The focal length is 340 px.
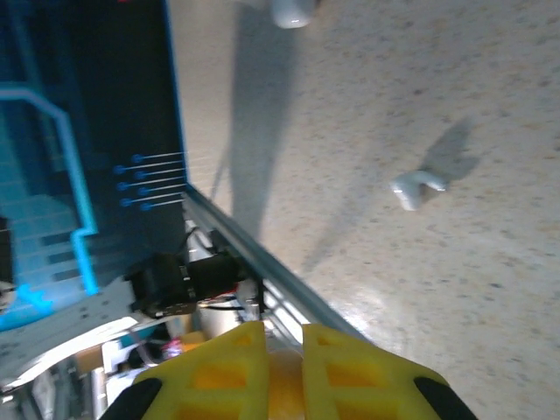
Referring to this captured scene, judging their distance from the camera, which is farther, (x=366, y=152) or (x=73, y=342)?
(x=73, y=342)

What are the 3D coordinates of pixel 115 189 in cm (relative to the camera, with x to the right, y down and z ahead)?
(-35.2, -5.1, 72.2)

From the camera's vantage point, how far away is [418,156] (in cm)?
19.9

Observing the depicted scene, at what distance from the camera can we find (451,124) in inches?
6.95

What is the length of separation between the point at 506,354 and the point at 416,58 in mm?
164

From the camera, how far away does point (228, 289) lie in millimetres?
509

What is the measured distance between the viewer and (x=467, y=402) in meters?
0.202

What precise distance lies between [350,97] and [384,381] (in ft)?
0.687

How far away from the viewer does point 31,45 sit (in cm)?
58.4

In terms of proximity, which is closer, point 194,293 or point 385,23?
point 385,23

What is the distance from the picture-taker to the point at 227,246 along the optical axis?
547 mm

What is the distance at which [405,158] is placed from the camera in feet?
0.680

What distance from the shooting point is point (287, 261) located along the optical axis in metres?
0.378

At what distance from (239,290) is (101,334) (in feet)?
0.639

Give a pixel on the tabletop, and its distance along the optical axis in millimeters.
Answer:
(455,79), 169 millimeters

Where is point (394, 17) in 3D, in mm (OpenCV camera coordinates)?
(64, -112, 194)

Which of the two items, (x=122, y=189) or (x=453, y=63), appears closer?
(x=453, y=63)

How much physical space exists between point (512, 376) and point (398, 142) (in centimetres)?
14.0
